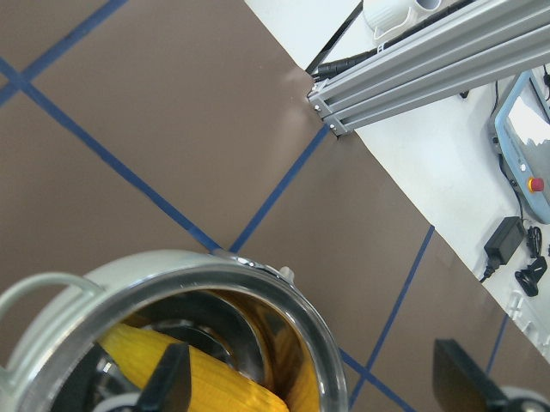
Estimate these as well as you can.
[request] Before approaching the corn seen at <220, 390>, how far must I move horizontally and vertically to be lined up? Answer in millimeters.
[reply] 57 to the left, then 101 down
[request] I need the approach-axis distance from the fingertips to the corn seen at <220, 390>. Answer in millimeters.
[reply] 141
